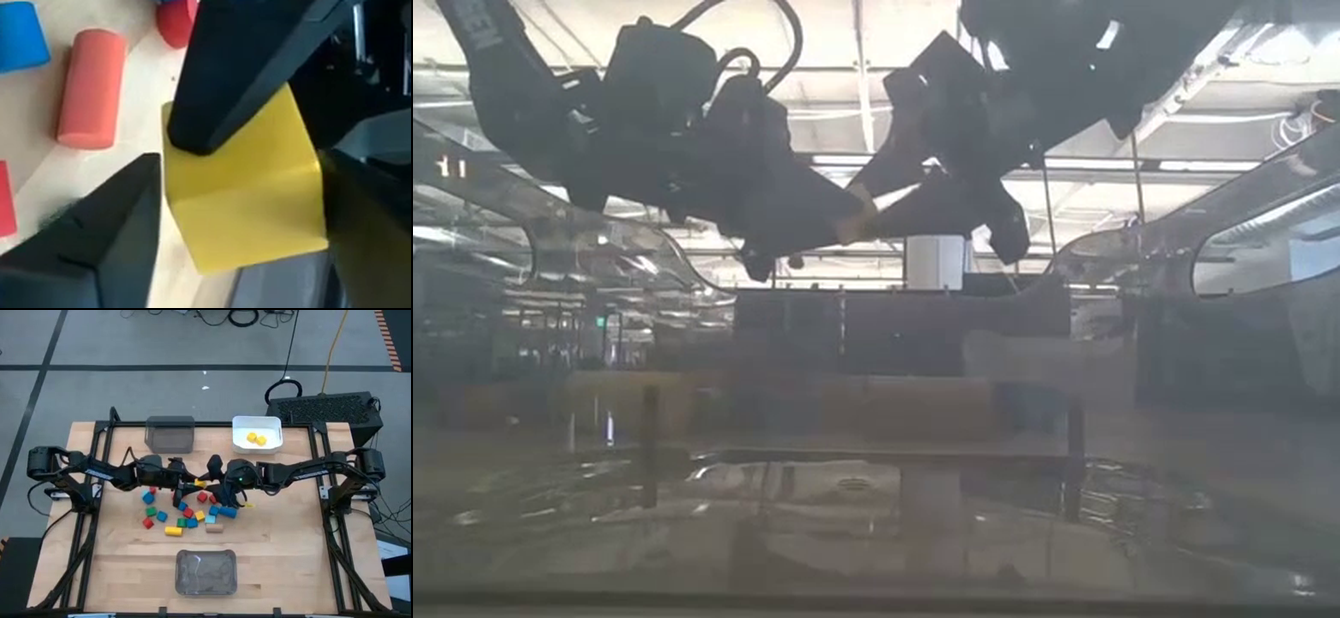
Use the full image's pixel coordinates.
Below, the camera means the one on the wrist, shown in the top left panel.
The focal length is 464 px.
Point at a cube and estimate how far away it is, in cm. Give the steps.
Location: (244, 185)
Edge pixels: (166, 192), (320, 166)
Size in pixels = √((320 - 166)² + (192 - 166)²) = 156 px
Real size ≈ 3.1 cm
Depth = focal length × real size / size in pixels = 464 × 3.1 / 156 = 9.2 cm
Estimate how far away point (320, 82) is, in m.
0.161
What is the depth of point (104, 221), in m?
0.070
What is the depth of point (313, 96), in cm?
15.5
